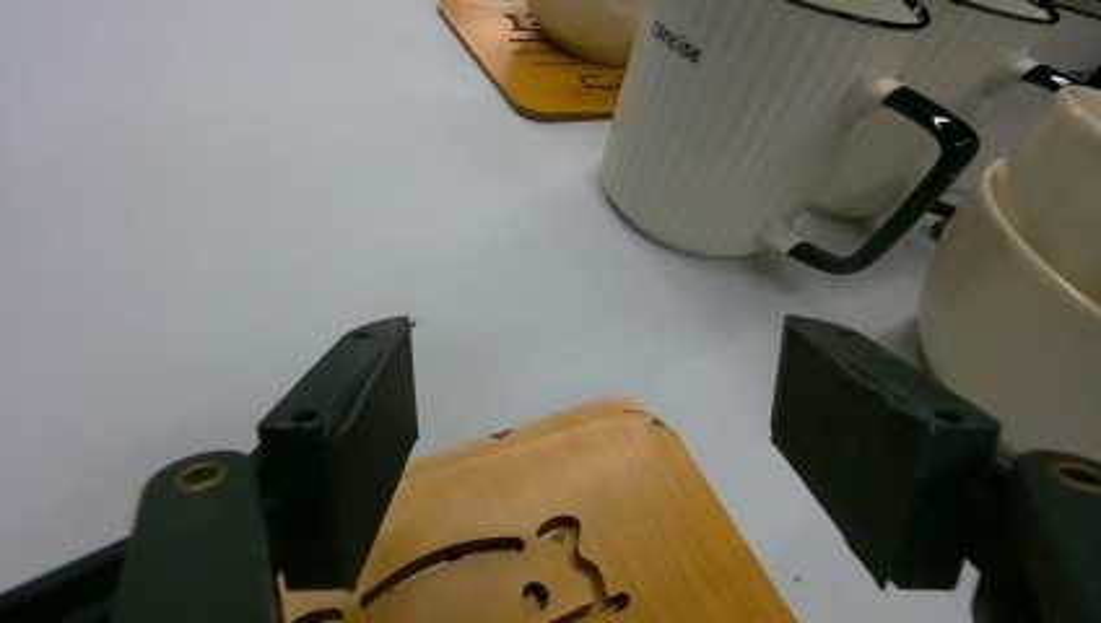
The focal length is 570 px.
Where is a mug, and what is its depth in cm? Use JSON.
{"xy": [754, 76], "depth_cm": 17.2}
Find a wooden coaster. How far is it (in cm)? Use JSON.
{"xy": [556, 86], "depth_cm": 29.6}
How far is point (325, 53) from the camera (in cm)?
27.9
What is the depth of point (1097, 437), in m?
0.15
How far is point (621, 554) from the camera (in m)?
0.13
